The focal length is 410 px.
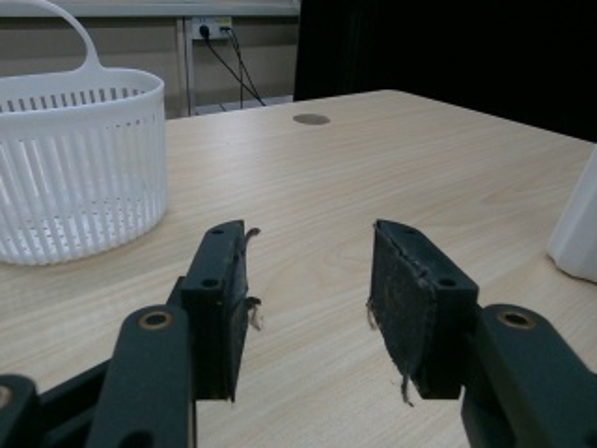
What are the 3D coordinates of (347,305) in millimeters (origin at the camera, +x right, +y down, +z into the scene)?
(27, 44, 222)

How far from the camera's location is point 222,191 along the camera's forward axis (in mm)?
329

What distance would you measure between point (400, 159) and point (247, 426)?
335mm

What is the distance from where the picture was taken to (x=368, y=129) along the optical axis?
516 millimetres

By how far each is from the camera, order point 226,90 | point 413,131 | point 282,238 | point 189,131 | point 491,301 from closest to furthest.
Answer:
point 491,301 < point 282,238 < point 189,131 < point 413,131 < point 226,90

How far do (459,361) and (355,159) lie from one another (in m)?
0.355

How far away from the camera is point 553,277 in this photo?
264mm

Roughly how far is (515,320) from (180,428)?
0.056 m

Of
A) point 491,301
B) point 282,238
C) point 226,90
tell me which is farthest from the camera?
point 226,90

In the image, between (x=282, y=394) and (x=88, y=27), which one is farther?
(x=88, y=27)

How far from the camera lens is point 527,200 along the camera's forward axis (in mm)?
366

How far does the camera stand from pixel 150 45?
1.525m

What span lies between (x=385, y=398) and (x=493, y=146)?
419 millimetres

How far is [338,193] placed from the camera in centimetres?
34.5

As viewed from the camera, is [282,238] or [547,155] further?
[547,155]

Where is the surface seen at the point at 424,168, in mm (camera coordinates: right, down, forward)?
(126, -55, 413)

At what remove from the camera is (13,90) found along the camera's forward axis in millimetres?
246

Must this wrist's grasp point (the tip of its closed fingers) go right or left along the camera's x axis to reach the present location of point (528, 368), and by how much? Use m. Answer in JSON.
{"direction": "right", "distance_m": 0.028}

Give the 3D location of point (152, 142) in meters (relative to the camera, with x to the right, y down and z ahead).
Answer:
(-0.089, -0.050, 0.241)

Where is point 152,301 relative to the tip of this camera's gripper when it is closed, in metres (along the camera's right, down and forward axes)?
(-0.082, 0.035, 0.098)

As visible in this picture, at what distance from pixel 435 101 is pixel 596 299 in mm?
516

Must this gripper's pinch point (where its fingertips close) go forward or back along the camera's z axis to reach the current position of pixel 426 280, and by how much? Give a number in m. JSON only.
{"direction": "back", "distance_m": 0.037}

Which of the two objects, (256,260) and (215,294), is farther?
(256,260)

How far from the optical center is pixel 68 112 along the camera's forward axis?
7.59 inches

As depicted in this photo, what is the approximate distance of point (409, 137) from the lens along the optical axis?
19.81 inches

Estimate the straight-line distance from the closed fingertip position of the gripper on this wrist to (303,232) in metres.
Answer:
0.171
